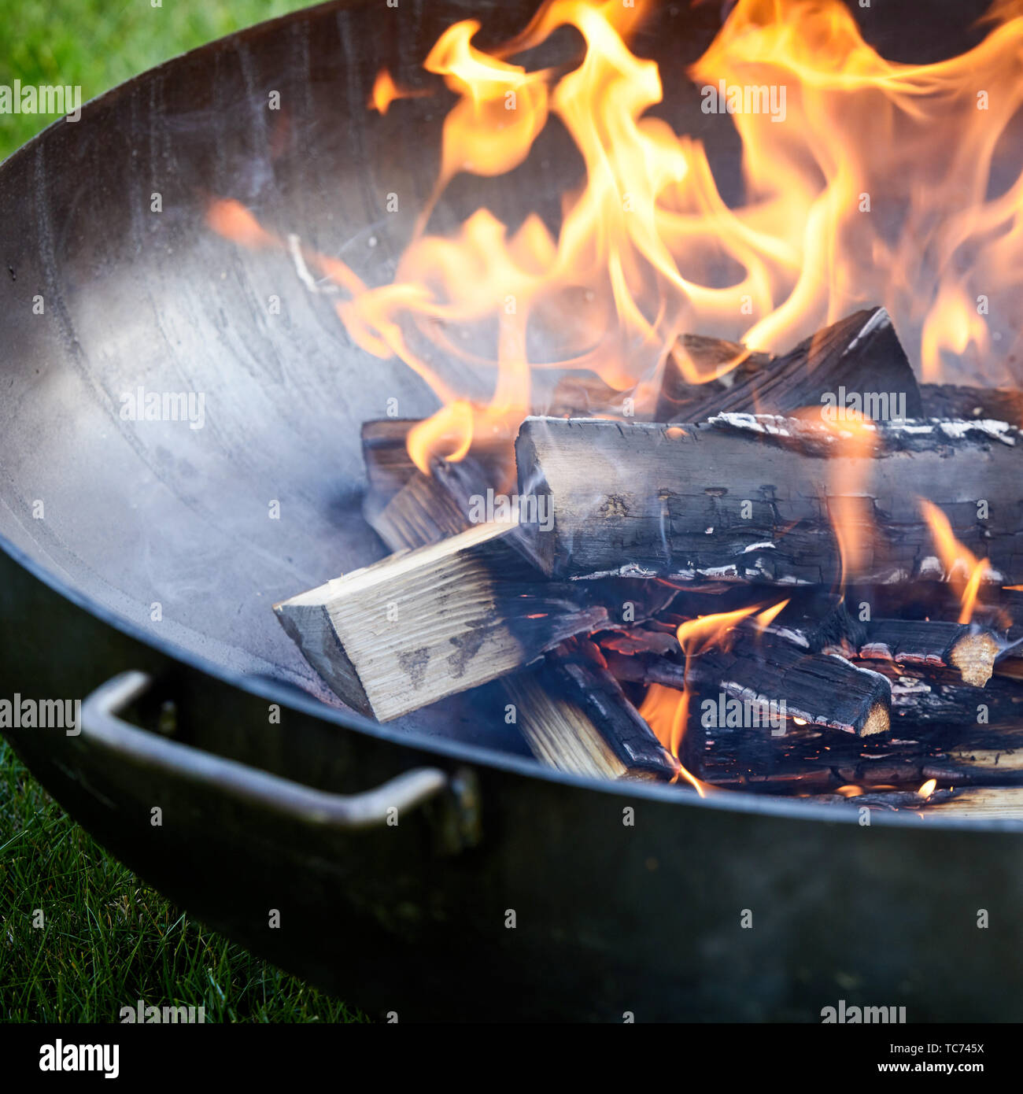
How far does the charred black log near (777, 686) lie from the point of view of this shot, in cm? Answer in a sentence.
The charred black log near (777, 686) lies at roughly 94.2 centimeters from the camera.

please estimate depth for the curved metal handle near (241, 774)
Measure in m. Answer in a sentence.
The depth of the curved metal handle near (241, 774) is 0.724 meters.

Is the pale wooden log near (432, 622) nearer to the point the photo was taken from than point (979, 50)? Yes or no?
Yes

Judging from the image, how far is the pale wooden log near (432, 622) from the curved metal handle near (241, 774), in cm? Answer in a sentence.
The estimated distance from the curved metal handle near (241, 774) to the pale wooden log near (432, 622) is 25.7 centimeters.

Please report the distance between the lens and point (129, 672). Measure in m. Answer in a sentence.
Relative to the camera, point (129, 672) sits at a depth of 0.784 meters.

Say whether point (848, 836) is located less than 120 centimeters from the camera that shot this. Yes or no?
Yes

